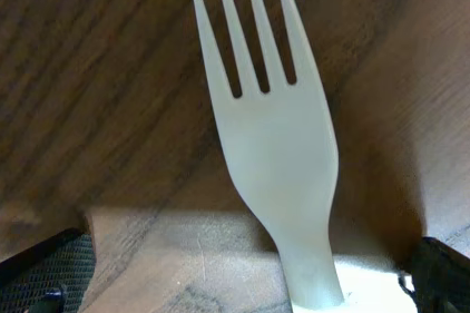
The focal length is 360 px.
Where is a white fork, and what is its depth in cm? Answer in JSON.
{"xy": [268, 143], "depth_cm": 8.7}
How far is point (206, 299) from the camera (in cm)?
10.1
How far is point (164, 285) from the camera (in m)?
0.10
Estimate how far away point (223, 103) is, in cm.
8.5
